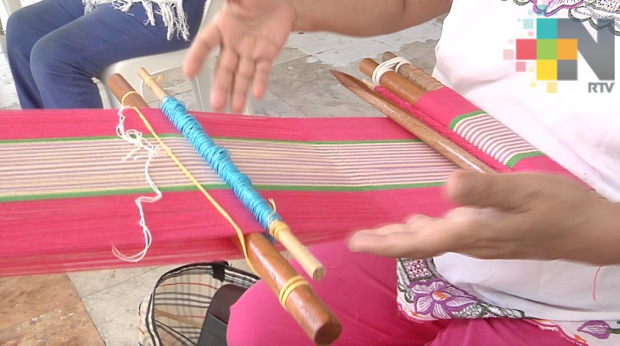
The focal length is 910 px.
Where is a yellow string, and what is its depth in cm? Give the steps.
Location: (197, 186)
Opposite edges: (134, 92), (287, 294)
Apparent size = sqrt((287 - 134)^2 + (294 - 92)^2) = 253 px
Physical size: about 25.2 cm
Depth = focal length * physical size / apparent size = 910 * 25.2 / 253 = 90.6 cm
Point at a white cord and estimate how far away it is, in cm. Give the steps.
Location: (132, 154)
Opposite edges: (126, 107), (141, 259)
Apparent size = sqrt((141 - 126)^2 + (259 - 107)^2) = 153 px
Physical size: about 16.5 cm
Depth = focal length * physical size / apparent size = 910 * 16.5 / 153 = 98.1 cm
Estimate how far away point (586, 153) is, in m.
0.907
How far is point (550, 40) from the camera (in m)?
0.964
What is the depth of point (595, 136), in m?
0.893
